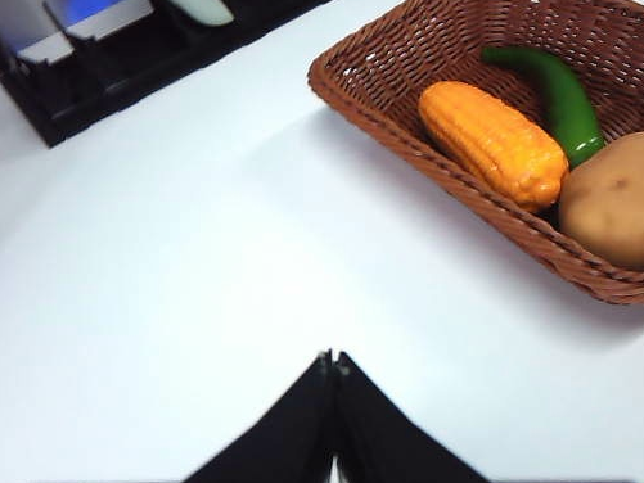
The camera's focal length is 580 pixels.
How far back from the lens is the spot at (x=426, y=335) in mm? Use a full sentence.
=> The image puts the spot at (x=426, y=335) at a depth of 333 mm.
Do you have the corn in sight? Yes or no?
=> yes
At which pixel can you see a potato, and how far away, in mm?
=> (x=635, y=197), 281 mm
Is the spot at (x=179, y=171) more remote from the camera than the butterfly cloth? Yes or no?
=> I don't see a butterfly cloth.
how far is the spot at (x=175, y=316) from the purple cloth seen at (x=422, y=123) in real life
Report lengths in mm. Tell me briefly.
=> There isn't a purple cloth in this view.
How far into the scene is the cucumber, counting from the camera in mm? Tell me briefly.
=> The cucumber sits 378 mm from the camera.
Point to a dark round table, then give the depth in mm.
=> This photo doesn't show any dark round table.
